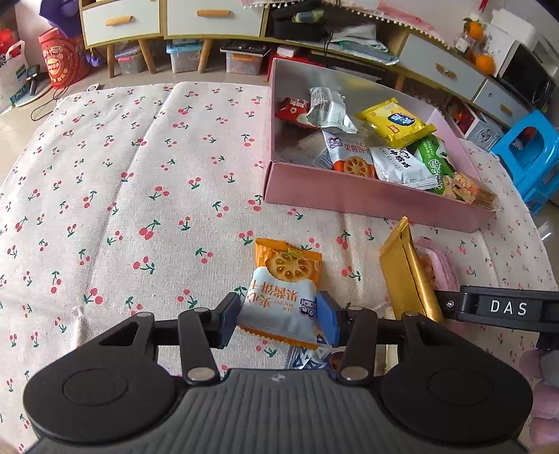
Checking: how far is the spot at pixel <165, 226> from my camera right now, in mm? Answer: around 184 millimeters
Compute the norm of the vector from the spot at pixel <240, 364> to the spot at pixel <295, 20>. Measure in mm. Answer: around 988 millimeters
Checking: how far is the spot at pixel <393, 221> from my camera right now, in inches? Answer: around 8.9 inches
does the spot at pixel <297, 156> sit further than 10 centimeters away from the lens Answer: yes
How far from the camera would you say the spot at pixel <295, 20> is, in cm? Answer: around 67.1 centimeters
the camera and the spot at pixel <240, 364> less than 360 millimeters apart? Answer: yes
